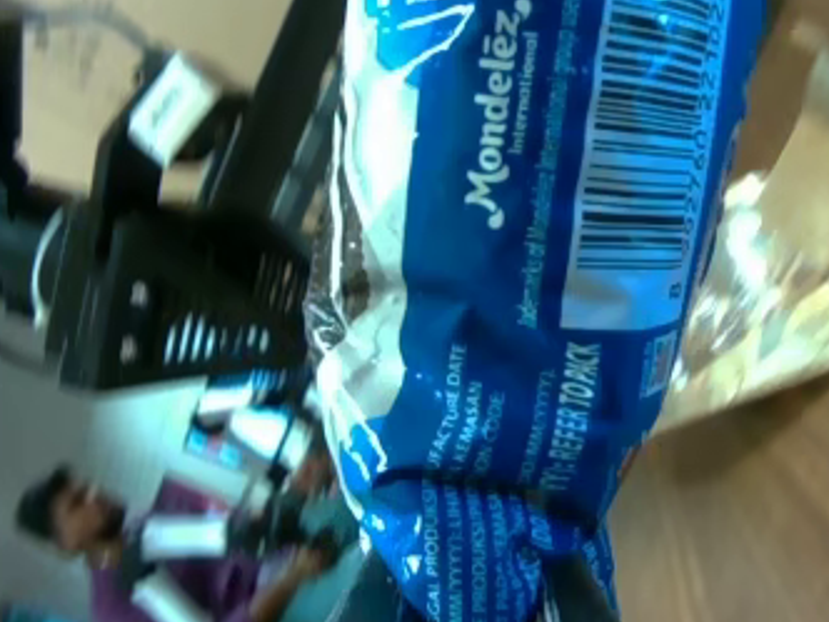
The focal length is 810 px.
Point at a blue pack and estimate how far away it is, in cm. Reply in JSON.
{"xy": [558, 21], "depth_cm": 7.0}
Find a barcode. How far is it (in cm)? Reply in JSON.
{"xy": [645, 188], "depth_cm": 7.6}
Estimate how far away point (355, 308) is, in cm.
7.9
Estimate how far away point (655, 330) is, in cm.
8.0
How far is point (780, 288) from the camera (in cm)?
29.6
